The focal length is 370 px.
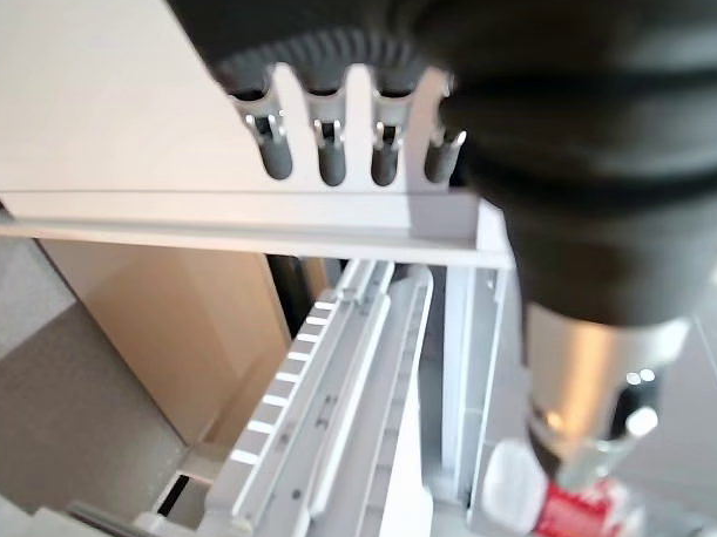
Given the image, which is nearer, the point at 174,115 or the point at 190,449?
the point at 174,115

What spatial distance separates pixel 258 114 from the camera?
0.137 m

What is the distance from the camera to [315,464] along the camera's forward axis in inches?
11.94

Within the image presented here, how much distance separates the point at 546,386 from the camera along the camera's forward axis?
0.283 ft

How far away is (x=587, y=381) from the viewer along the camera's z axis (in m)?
0.078

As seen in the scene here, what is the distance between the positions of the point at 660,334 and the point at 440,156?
0.125m

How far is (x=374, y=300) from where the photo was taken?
0.476 metres

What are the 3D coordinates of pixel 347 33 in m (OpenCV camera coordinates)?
(-0.002, -0.043, 0.069)

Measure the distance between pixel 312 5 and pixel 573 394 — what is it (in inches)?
3.75

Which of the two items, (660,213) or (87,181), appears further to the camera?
(87,181)

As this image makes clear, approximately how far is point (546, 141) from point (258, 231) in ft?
1.455

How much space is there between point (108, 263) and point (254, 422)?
0.605 metres

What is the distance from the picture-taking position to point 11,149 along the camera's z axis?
1.755ft

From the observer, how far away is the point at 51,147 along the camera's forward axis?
0.508m

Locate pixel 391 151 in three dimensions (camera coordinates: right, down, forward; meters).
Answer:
(0.015, -0.055, 0.175)

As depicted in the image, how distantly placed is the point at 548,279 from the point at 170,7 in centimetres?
8.9

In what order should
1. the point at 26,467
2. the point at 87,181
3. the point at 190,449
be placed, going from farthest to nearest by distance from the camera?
the point at 190,449 > the point at 26,467 > the point at 87,181

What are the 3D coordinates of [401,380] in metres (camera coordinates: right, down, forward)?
(0.043, 0.112, 0.359)

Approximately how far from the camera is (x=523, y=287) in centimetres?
7.6

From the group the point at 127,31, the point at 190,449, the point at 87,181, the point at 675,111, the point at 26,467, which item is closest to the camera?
the point at 675,111

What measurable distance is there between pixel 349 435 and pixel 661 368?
0.959ft

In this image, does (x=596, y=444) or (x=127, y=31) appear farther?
(x=127, y=31)

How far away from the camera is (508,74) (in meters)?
0.053
